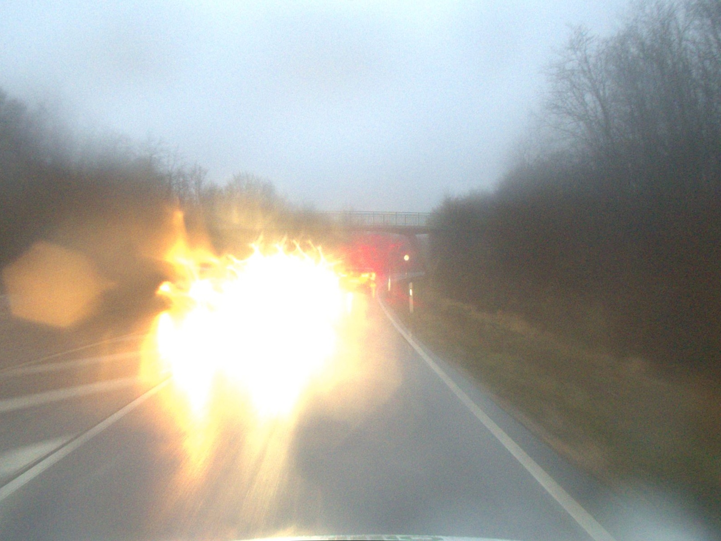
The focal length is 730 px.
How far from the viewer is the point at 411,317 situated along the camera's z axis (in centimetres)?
2595

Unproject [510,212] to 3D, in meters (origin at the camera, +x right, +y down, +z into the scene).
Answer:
(6.56, -2.43, 31.96)

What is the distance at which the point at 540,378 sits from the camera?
10.9 m

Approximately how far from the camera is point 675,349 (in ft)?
49.9

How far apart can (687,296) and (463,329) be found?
498cm

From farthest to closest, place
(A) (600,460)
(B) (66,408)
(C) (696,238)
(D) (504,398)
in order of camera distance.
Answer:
(C) (696,238) > (D) (504,398) > (B) (66,408) > (A) (600,460)

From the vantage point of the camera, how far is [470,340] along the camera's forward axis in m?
15.7

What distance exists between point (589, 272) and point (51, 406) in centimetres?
2108

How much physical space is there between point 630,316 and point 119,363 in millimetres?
13273

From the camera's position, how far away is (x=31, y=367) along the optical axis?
428 inches

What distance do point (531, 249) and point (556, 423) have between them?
2130 centimetres

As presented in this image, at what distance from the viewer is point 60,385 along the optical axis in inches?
347

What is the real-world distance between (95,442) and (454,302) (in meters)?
26.6

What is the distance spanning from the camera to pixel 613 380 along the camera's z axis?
1117cm

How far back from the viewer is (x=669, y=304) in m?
16.7

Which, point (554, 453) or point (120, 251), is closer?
point (554, 453)

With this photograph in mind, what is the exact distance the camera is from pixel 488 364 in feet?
40.5

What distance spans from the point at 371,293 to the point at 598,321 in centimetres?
1835

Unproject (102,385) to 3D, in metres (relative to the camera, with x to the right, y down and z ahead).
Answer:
(-3.30, 1.40, 9.27)

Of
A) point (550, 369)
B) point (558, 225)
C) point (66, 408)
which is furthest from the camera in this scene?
point (558, 225)

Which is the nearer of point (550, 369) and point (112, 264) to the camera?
point (550, 369)

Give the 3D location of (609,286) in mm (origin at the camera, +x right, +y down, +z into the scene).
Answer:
(6994, 425, 20542)

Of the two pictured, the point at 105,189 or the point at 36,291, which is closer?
the point at 36,291
